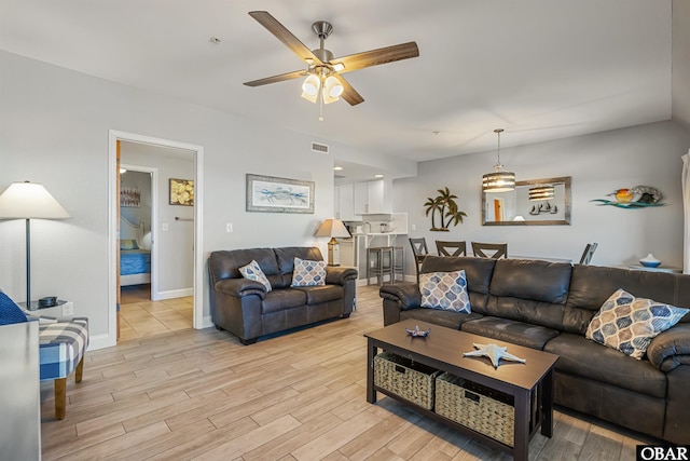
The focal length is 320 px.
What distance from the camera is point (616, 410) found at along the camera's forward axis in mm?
1900

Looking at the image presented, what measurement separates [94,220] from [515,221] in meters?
6.04

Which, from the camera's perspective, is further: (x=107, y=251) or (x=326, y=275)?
(x=326, y=275)

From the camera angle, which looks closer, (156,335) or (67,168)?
(67,168)

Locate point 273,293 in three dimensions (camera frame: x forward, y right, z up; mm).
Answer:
(3627, -805, -702)

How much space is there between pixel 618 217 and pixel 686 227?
0.92 m

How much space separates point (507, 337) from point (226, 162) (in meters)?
3.60

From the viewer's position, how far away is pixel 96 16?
2.21 metres

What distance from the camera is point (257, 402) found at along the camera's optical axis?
2.27m

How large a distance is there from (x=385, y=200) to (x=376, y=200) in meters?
0.22

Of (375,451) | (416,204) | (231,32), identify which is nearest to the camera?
(375,451)

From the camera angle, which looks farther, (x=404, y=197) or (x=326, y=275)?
(x=404, y=197)

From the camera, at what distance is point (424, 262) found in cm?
366

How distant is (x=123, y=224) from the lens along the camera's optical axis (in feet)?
22.5

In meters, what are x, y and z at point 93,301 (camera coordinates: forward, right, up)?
(3.17, -2.47, -0.70)

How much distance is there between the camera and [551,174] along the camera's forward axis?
5.30m

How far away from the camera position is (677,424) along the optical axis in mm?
1715

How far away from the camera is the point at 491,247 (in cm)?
428

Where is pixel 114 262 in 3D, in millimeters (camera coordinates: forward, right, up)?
(3297, -2350, -330)

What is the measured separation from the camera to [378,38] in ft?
7.98

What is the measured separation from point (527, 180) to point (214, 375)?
5499 mm

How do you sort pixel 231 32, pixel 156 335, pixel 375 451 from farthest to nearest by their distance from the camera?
1. pixel 156 335
2. pixel 231 32
3. pixel 375 451

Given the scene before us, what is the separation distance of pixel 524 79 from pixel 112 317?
15.5ft
